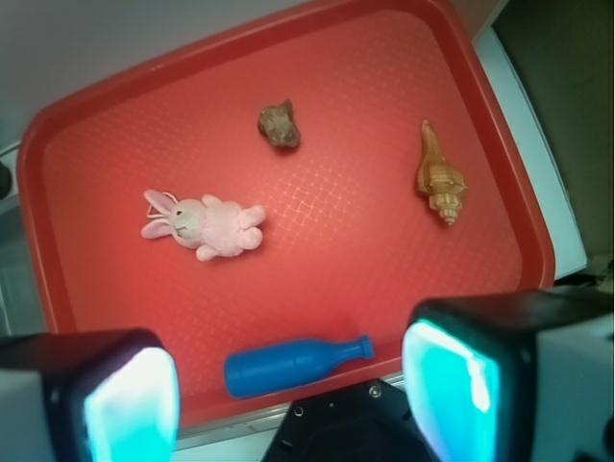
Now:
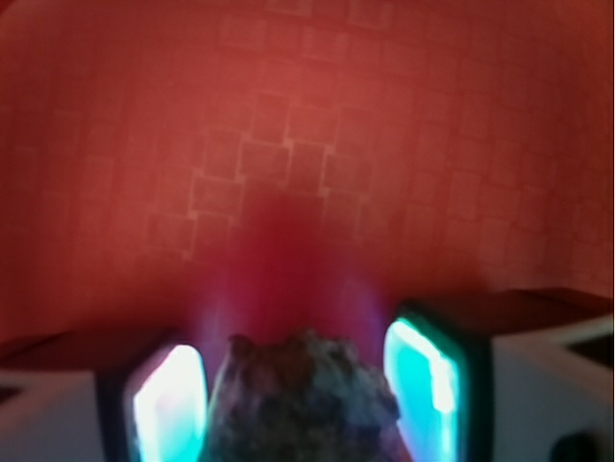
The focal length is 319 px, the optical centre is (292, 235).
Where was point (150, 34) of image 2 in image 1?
[283, 75]
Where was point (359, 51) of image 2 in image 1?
[331, 92]
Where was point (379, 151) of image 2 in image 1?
[328, 115]
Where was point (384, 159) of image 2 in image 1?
[329, 118]
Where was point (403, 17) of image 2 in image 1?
[345, 86]
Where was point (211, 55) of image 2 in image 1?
[295, 84]
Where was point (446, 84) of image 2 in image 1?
[351, 104]
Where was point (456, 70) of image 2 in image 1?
[355, 102]
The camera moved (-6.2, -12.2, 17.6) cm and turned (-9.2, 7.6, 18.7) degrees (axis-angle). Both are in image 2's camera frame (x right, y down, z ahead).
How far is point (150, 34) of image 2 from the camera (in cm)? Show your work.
Same point in image 1: (283, 75)
Lens distortion: too large to triangulate
Depth ~ 6.3 cm
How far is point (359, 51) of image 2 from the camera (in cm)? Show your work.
Same point in image 1: (331, 92)
Lens distortion: small
Without the rotation = (331, 92) rotated by (9.2, -7.6, -18.7) degrees = (230, 27)
Disparity in x = 230 - 359 = -129 px
Pixels from centre = 230 - 292 = -62 px
Depth = (focal length * move right - pixels from centre * move ahead) / disparity = (319 * (-6.2) - (-62) * 17.6) / (-129) = (-1977.8 - (-1091.2)) / (-129) = -886.6 / (-129) = 6.9 cm
